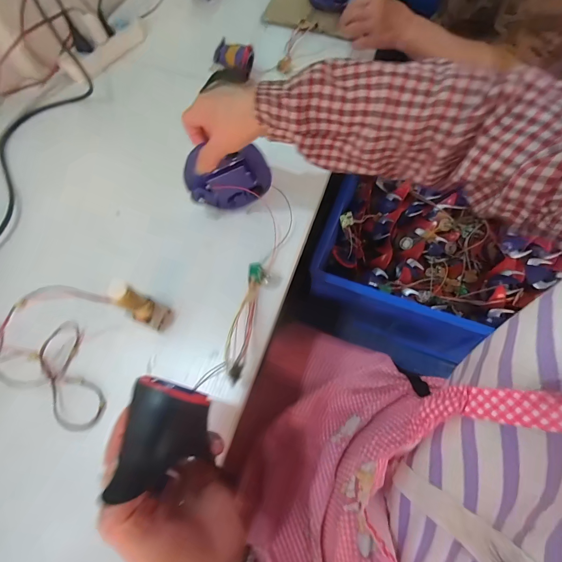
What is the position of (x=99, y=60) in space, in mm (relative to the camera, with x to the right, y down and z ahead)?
(-324, -394, 566)

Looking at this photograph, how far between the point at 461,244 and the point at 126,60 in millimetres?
763

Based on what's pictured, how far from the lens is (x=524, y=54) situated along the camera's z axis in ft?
1.770

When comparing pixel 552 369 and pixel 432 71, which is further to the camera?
pixel 432 71

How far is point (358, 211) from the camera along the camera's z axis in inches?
29.35

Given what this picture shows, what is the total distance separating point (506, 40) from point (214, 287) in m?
0.619

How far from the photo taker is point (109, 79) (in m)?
0.570

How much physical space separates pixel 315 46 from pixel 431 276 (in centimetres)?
50.8

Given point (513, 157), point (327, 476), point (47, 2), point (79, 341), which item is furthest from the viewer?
point (47, 2)

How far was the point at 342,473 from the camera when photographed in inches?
15.81

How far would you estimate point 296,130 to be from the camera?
31.4cm

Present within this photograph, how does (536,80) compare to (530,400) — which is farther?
(536,80)

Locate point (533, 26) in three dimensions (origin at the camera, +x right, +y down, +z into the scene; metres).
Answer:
(0.396, -0.400, 0.498)

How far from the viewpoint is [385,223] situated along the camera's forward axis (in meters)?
0.717

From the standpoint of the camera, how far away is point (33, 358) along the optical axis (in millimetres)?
373

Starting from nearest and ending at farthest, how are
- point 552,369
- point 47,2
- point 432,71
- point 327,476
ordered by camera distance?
point 552,369 → point 432,71 → point 327,476 → point 47,2

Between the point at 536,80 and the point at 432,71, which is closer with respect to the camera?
the point at 536,80

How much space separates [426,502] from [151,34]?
2.673 feet

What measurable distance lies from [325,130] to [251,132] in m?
0.075

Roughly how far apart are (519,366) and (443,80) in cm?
23.9

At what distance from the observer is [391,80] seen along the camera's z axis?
0.918 ft

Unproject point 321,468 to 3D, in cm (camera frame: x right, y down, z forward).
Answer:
(5.9, 27.2, 46.1)

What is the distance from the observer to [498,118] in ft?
0.846
